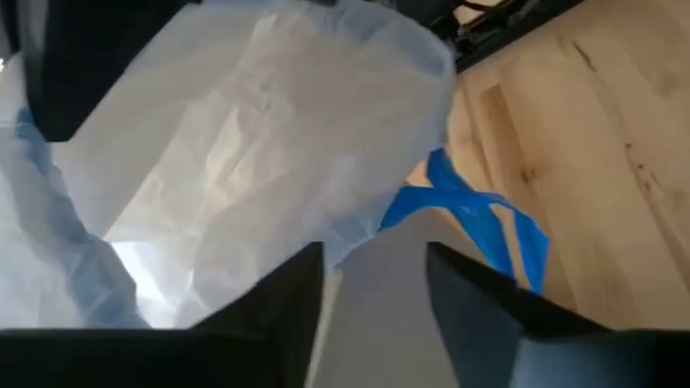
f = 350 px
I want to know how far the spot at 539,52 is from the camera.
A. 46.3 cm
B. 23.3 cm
A. 46.3 cm

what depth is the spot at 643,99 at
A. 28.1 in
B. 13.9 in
B. 13.9 in

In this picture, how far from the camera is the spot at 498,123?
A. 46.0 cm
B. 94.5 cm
A. 46.0 cm

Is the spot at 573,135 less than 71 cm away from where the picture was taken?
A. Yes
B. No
A. Yes

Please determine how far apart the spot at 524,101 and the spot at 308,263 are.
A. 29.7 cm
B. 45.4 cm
B. 45.4 cm

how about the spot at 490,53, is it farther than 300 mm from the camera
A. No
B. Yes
B. Yes

